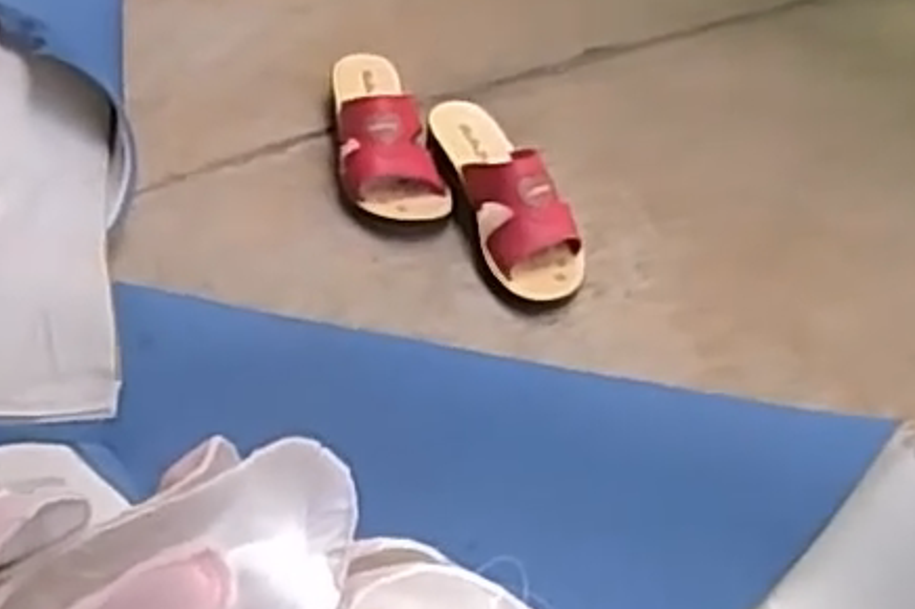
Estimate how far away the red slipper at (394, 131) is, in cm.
118.2
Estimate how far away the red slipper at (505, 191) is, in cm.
112.4
